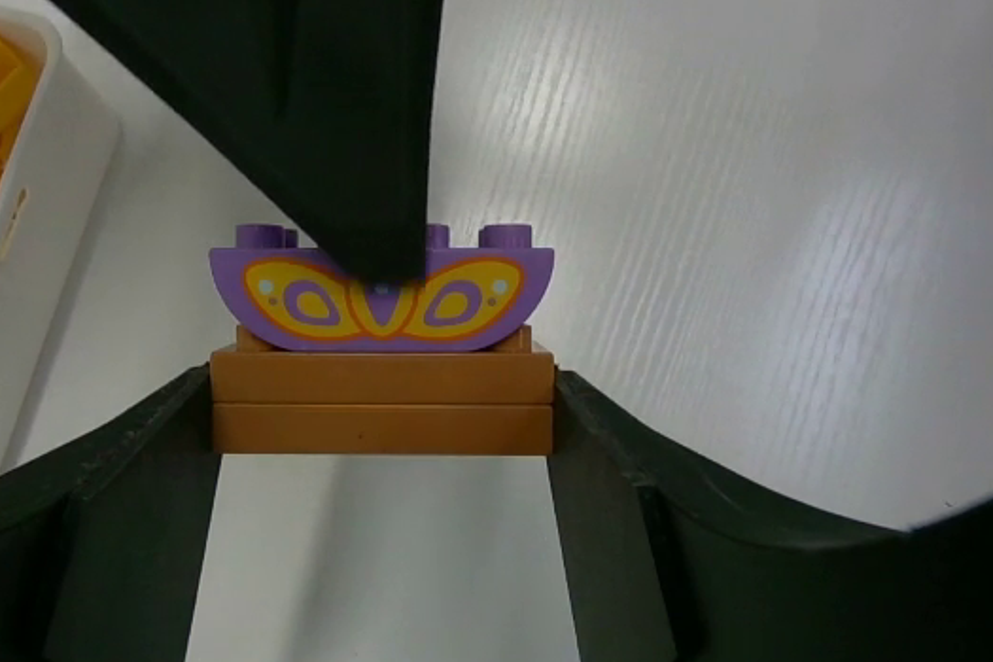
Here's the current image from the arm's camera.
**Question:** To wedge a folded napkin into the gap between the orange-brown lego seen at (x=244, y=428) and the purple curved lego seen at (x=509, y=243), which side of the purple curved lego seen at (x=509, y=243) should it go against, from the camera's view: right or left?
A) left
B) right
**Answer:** A)

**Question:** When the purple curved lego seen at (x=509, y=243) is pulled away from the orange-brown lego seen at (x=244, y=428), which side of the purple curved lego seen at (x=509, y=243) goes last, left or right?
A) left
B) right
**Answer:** A)

